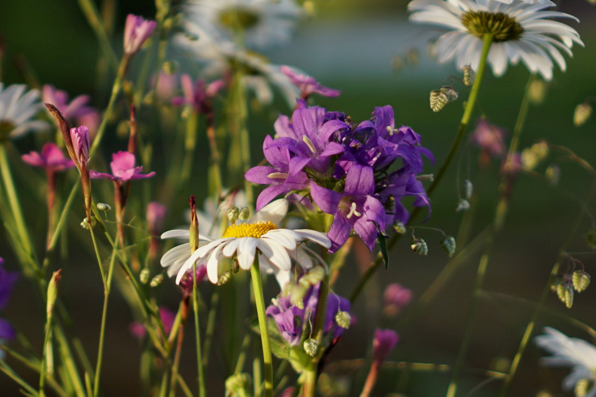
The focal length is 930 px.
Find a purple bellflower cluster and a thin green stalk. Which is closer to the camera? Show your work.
Purple bellflower cluster: pixel (345, 168), depth ≈ 23.6 cm
Thin green stalk: pixel (14, 202), depth ≈ 29.8 cm
Comparison: 23.6 < 29.8
Closer: purple bellflower cluster
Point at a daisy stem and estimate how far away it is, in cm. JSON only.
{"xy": [466, 114], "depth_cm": 25.5}
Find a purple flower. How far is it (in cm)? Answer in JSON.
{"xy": [352, 207], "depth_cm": 23.3}
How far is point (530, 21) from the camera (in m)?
0.27
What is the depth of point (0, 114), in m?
0.31
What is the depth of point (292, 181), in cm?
23.7
